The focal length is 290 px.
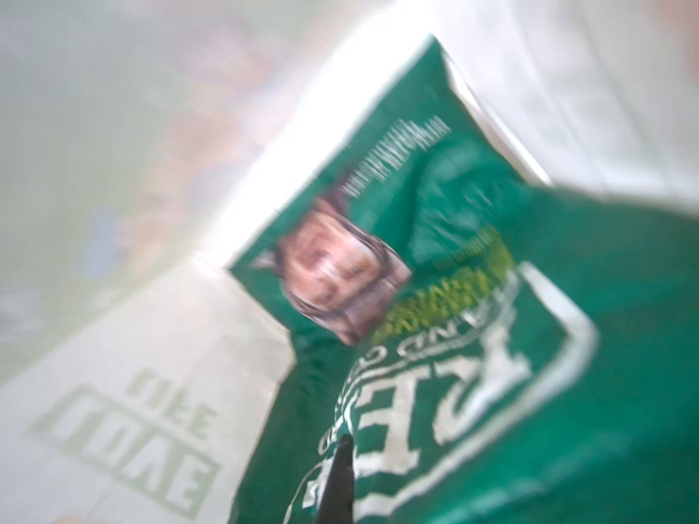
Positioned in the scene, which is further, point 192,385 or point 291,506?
point 192,385

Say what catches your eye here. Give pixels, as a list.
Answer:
- dark green REAL crisp bag [592,318]

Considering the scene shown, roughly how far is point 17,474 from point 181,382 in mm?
66

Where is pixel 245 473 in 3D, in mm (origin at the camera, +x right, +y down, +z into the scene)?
(-57, 109, 157)

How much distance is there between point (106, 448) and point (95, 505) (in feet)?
0.068

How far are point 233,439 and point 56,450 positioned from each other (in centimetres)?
7.4

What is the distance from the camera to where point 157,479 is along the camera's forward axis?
5.33 inches

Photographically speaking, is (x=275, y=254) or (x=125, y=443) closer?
(x=125, y=443)

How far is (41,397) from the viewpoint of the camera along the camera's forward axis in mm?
131

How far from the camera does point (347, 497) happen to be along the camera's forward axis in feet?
0.204

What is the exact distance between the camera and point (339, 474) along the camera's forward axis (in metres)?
0.068

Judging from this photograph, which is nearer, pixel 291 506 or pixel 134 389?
pixel 291 506

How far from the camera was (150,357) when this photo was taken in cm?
16.8

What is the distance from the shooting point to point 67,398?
13.6 cm

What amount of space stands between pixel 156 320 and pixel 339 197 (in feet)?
0.430

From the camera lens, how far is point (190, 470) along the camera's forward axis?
0.475 ft

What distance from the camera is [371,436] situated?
3.24 inches

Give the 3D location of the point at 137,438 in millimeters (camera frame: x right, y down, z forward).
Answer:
(-102, 80, 141)
